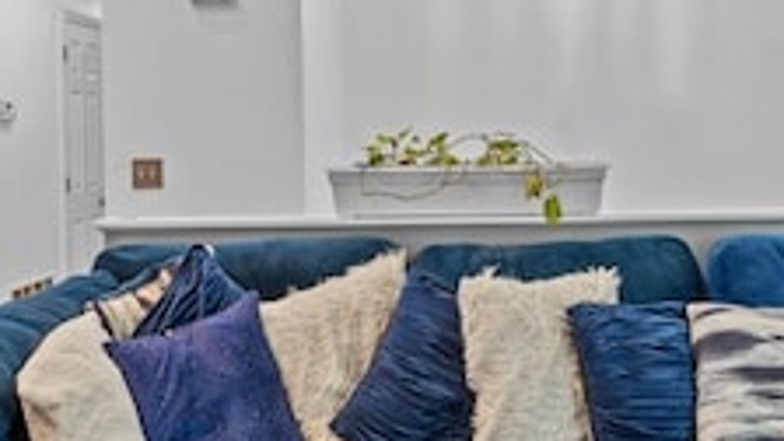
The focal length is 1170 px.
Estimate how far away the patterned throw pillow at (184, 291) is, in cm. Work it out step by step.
Edge pixels: (135, 336), (224, 266)
Physical size ≈ 26.1 cm
Apparent size = √((224 − 135)² + (336 − 266)²) = 113 px
Distance from the camera = focal length × physical size / apparent size = 1170 × 26.1 / 113 = 270.2 cm
